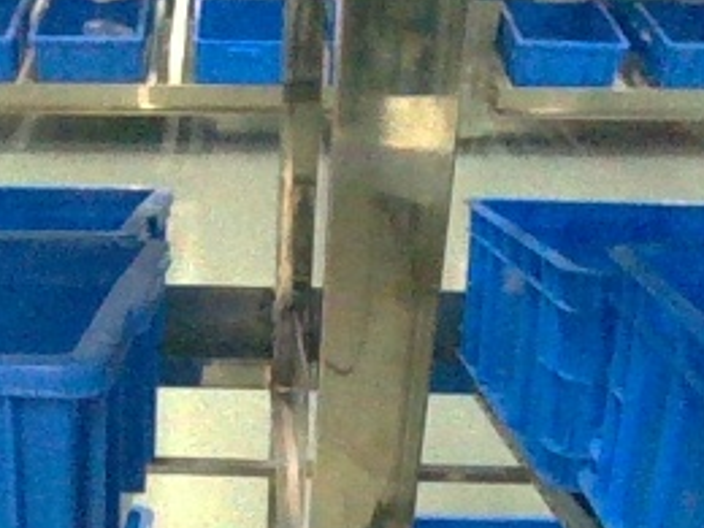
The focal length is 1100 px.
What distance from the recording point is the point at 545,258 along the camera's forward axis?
0.84 metres

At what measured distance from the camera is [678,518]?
1.959 feet

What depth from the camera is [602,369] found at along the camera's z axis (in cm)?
74.9

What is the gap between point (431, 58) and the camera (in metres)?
0.34

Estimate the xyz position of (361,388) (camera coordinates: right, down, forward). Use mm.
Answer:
(3, 43, 376)

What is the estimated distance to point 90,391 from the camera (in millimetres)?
455

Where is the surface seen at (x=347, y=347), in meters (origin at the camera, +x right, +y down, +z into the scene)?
(-0.002, 0.029, 0.370)

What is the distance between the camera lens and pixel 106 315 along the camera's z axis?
1.782ft

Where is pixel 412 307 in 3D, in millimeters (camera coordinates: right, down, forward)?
(20, 15, 366)

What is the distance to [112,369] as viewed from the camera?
480mm

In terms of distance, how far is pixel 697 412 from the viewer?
576 millimetres

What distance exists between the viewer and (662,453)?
61.3 centimetres
